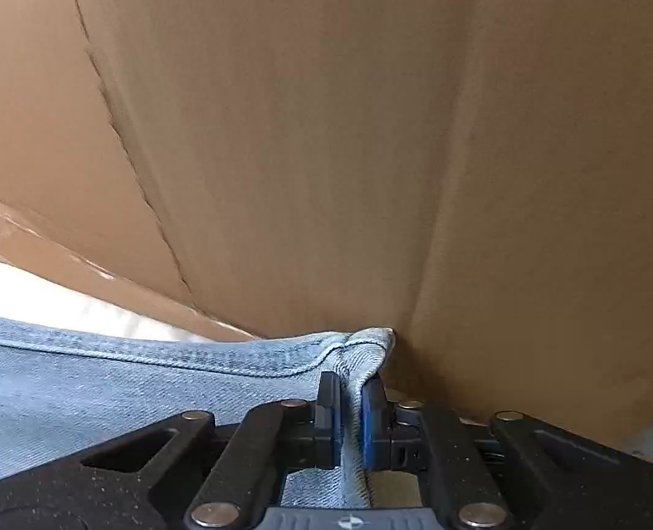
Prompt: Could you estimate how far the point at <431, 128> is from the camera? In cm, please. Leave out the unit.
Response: 8.4

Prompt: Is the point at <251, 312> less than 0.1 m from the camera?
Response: No.

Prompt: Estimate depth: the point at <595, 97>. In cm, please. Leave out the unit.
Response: 6.1

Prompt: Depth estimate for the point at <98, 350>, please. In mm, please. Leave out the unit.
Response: 156

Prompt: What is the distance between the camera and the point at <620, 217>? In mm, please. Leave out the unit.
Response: 75

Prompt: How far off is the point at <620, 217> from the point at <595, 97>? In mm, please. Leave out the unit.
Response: 27

